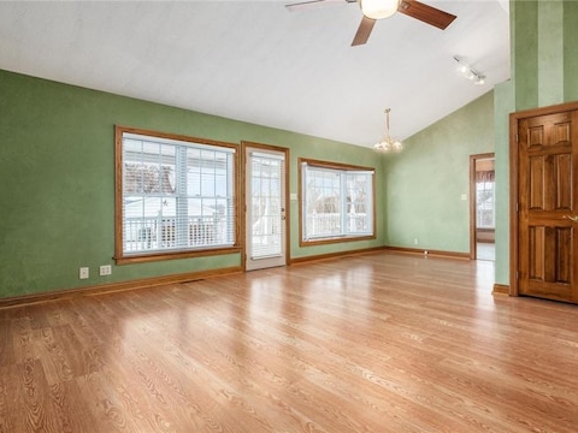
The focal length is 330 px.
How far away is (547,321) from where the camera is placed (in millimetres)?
2781

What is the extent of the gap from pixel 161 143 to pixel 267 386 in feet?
13.2

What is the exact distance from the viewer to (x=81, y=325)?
3.22 m

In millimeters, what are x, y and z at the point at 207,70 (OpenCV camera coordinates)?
(-1009, -1863, 4393)

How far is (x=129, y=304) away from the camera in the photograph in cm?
388

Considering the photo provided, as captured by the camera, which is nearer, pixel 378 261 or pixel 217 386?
pixel 217 386

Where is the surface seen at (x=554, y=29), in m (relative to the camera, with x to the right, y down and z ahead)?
(2.83, -2.00, 3.28)

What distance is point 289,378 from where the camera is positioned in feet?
6.65

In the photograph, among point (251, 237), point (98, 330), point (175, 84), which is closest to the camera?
point (98, 330)

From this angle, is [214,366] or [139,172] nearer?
[214,366]

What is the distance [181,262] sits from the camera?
5.11m

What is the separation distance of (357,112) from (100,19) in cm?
408

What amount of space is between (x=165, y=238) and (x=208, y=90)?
2194 mm

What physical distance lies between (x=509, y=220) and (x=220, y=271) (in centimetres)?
416

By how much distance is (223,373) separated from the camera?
214 centimetres

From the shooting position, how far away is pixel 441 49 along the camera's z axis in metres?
4.73

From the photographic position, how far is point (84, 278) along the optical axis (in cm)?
439

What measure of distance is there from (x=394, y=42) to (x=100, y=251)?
471cm

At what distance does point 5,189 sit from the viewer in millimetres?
3969

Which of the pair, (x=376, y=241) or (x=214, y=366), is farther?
(x=376, y=241)

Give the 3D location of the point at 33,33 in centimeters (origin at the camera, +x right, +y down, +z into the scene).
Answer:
(-244, -177, 352)

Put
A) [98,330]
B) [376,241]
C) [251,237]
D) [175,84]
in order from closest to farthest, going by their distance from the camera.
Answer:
[98,330] → [175,84] → [251,237] → [376,241]

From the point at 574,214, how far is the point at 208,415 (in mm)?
3801
